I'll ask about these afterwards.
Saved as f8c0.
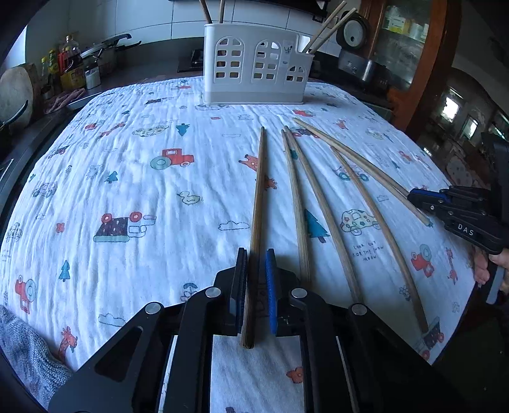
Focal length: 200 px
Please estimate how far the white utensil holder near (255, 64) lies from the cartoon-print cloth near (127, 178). approx. 0.253 m
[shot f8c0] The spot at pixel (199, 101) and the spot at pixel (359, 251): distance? approx. 0.326 m
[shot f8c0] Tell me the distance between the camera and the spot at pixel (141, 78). approx. 0.460 m
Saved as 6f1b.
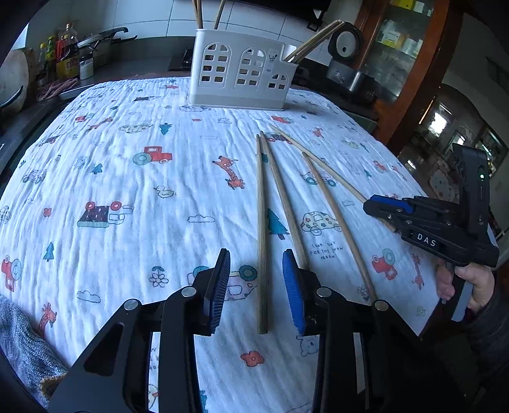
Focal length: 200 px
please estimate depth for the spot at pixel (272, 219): approx. 0.175 m
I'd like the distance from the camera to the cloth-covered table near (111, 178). approx. 0.157 m
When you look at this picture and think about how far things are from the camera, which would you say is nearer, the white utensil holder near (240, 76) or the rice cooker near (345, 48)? the white utensil holder
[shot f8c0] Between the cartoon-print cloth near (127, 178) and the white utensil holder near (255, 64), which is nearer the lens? the cartoon-print cloth
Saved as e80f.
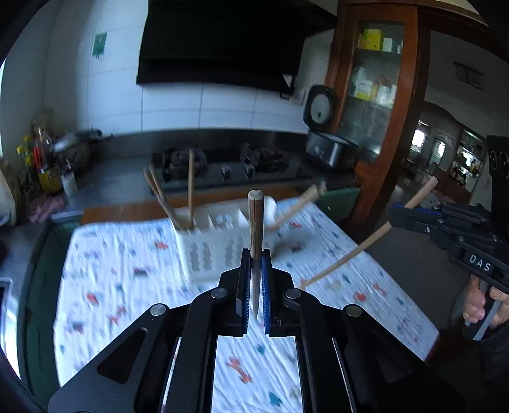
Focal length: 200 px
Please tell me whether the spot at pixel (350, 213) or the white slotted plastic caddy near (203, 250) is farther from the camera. the spot at pixel (350, 213)
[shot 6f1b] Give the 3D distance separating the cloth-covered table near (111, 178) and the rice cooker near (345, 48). approx. 1.401 m
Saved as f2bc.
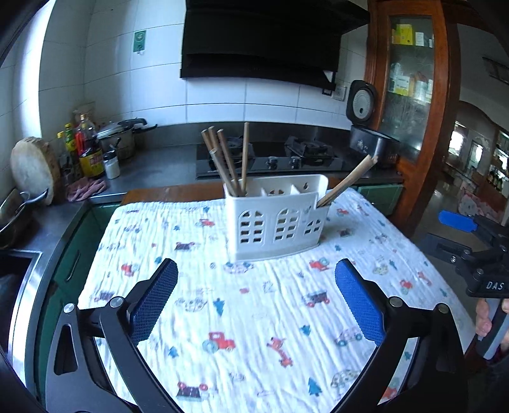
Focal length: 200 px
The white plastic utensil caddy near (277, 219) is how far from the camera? approx. 0.325 m
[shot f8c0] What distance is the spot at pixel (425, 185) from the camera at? approx. 0.233 m
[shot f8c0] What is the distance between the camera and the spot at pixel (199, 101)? approx. 0.298 m
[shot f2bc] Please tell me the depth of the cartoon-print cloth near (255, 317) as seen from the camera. approx. 0.265 m
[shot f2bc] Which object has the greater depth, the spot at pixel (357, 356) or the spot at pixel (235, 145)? the spot at pixel (235, 145)
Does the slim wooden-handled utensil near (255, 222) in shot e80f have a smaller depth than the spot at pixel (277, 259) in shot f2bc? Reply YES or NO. YES
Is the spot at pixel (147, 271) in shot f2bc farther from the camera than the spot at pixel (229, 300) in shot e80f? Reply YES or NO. YES
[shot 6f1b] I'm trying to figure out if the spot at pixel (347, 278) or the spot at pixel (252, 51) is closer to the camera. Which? the spot at pixel (347, 278)
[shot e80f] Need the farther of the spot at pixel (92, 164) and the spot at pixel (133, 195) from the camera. the spot at pixel (92, 164)
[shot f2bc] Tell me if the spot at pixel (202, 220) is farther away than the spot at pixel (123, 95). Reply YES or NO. NO
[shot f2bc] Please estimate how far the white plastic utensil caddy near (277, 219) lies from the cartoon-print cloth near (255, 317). approx. 0.165 m
